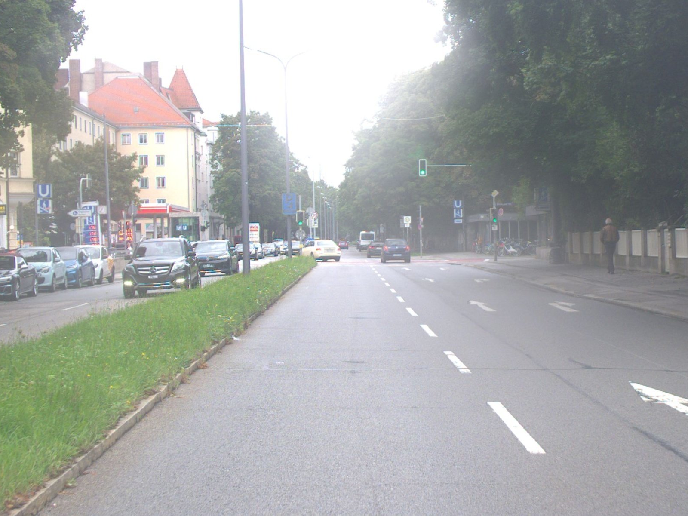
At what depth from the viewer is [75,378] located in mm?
11090

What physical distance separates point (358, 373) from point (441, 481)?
7055mm

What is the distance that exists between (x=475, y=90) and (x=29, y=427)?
50.3 meters

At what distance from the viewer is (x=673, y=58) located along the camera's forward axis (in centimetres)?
3146

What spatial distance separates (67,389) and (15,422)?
158 cm

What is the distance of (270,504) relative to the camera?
8.58 m

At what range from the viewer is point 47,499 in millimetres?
8208

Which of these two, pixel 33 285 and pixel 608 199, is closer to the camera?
pixel 33 285

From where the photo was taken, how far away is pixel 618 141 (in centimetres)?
4951

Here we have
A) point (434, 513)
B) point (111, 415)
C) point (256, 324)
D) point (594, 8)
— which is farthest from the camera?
point (594, 8)

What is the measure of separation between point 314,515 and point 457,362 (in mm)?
9856

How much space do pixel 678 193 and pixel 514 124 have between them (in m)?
8.64

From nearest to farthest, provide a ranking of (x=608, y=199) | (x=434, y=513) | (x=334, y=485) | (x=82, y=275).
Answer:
1. (x=434, y=513)
2. (x=334, y=485)
3. (x=82, y=275)
4. (x=608, y=199)

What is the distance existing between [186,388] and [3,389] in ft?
16.4

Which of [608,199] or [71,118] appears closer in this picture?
[71,118]

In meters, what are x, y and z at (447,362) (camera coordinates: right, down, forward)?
(1.27, 1.27, 17.96)

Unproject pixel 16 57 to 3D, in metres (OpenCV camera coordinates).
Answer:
(-9.35, -5.69, 42.24)

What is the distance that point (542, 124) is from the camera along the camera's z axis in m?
55.8

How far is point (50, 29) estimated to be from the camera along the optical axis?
139 ft

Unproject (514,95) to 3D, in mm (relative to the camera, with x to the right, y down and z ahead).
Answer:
(7047, -6667, 60852)

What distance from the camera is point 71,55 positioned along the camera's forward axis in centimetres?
4614

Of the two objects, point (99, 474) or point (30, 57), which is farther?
point (30, 57)

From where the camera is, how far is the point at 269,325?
999 inches
